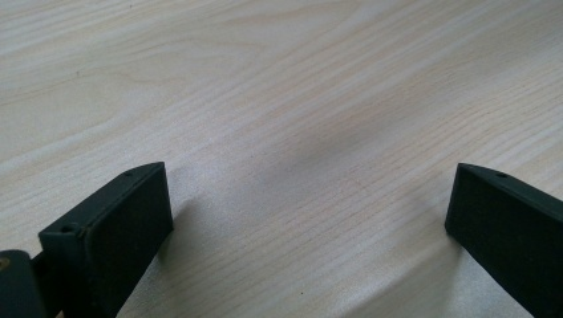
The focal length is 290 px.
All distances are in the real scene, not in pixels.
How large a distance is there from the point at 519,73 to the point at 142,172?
157mm

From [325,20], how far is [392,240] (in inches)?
4.23

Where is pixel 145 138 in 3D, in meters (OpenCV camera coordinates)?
(-0.054, -0.008, 0.114)

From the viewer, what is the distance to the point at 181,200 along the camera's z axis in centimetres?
10.3

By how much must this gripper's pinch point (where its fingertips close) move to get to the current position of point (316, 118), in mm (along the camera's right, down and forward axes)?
(5, -24, 4)

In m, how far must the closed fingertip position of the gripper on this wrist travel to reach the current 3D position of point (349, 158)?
0.019

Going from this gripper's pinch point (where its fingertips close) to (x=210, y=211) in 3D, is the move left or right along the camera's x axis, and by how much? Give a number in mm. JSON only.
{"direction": "left", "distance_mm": 34}

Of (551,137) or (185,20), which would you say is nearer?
(551,137)

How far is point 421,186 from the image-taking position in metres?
0.104

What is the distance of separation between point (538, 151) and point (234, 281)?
0.122 metres

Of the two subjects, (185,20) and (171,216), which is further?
(185,20)

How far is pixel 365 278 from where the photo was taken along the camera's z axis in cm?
9.1

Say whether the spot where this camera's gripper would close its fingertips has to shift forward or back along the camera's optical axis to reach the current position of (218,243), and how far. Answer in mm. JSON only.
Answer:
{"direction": "back", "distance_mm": 17}

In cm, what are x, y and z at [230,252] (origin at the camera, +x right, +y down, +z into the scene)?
(-1.7, 3.1, 9.5)

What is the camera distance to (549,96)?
0.121 metres

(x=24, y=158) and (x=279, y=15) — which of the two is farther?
(x=279, y=15)

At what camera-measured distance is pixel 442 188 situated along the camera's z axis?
4.08 inches

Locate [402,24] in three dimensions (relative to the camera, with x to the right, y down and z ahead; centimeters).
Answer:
(5.9, -6.6, 14.0)

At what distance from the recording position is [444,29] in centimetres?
13.9

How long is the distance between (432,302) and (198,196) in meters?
0.083

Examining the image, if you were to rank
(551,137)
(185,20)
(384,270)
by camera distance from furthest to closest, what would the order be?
(185,20) > (551,137) > (384,270)

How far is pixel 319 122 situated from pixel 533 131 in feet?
0.278

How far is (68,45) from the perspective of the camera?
0.135 m

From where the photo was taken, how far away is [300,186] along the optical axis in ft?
0.343

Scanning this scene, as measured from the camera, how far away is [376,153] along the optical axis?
0.110 metres

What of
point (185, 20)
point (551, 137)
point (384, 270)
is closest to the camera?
point (384, 270)

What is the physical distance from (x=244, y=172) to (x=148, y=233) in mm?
40
